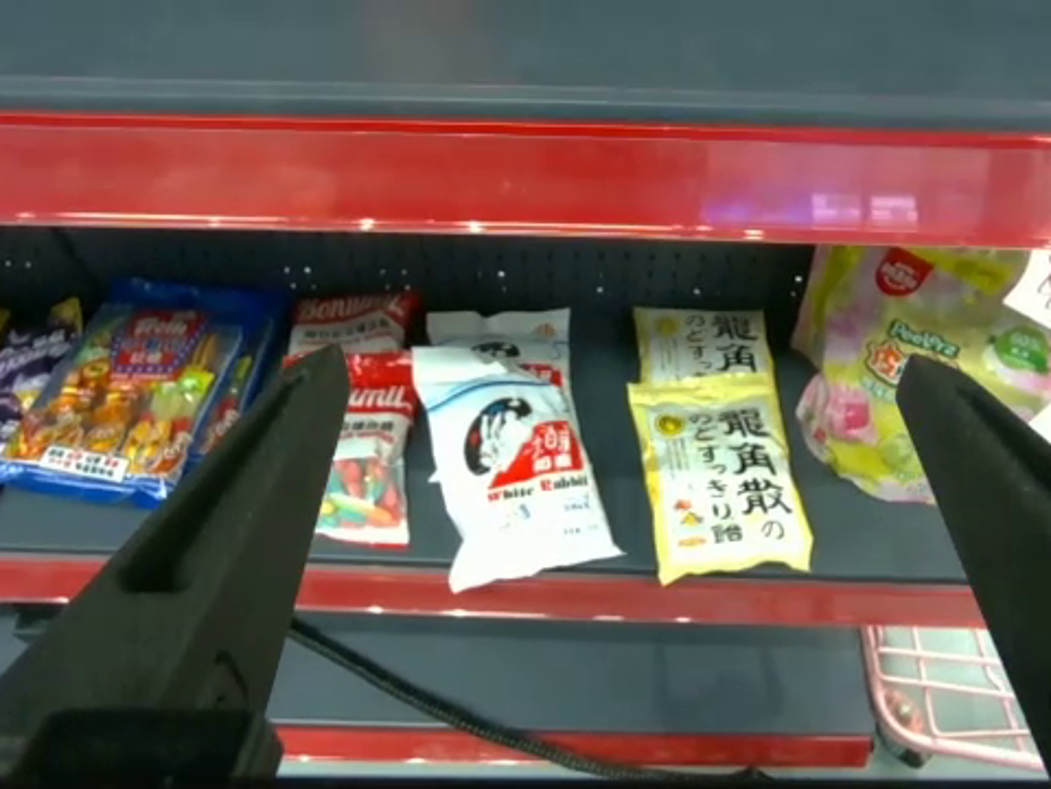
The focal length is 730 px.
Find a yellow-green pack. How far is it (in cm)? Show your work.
Pixel: (723, 496)
Edges: (649, 489), (789, 466)
Span in pixels = sqrt((789 - 649)^2 + (489 - 466)^2) = 142 px
Real span: about 10.3 cm
Distance = focal length * real span / span in pixels = 730 * 10.3 / 142 = 53.0 cm
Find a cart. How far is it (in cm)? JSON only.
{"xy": [938, 682], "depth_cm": 73.5}
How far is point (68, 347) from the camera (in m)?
0.586
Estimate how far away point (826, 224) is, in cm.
22.5
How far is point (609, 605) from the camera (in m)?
0.489
